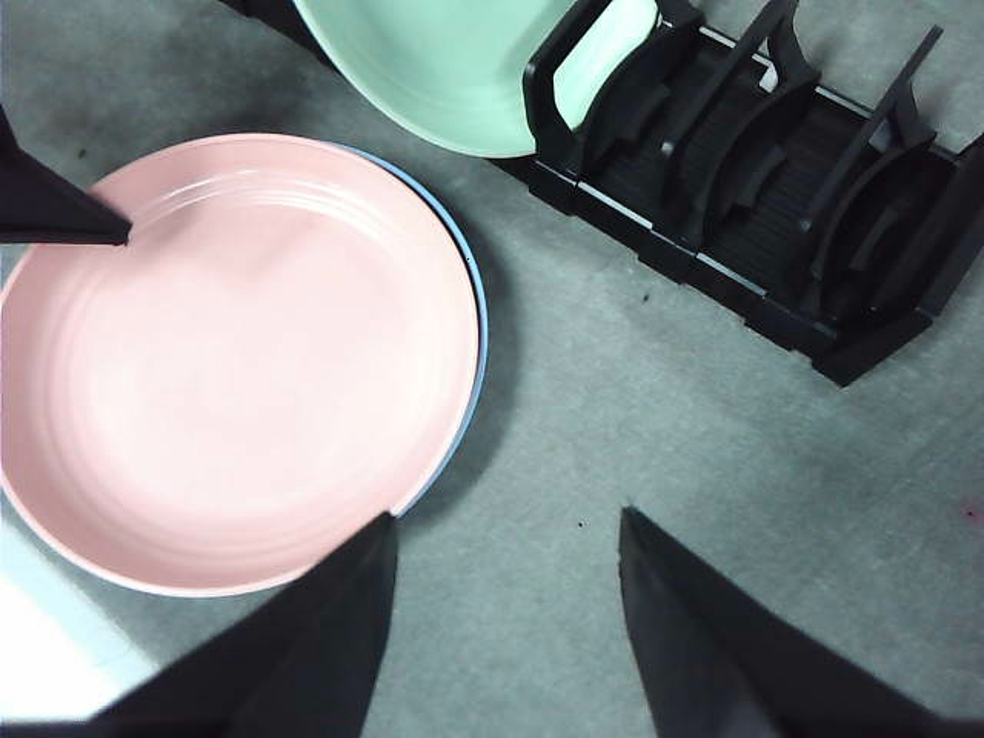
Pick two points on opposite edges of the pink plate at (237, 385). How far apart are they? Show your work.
Physical size ~ 20.3 cm
Opposite edges: (239, 136), (239, 592)
Size in pixels = 592 - 136 = 456 px
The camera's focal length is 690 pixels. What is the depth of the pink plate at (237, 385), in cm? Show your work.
Distance = focal length * physical size / size in pixels = 690 * 20.3 / 456 = 30.7 cm
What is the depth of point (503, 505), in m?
0.299
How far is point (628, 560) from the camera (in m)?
0.109
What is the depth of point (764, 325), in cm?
30.5
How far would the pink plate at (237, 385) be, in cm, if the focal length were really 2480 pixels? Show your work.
Distance = focal length * physical size / size in pixels = 2480 * 20.3 / 456 = 110.4 cm
